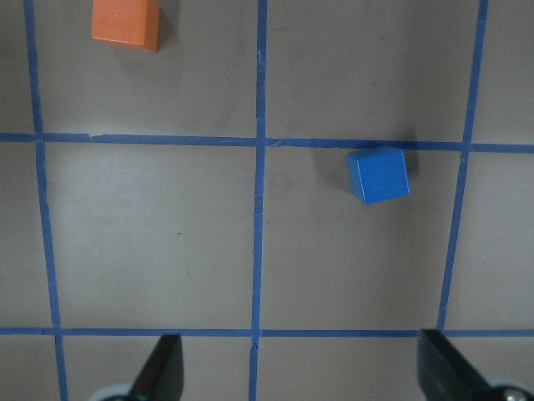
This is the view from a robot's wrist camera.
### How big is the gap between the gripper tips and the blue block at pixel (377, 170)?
approx. 27.2 cm

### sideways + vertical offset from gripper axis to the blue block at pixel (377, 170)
9.9 cm right, 6.1 cm up

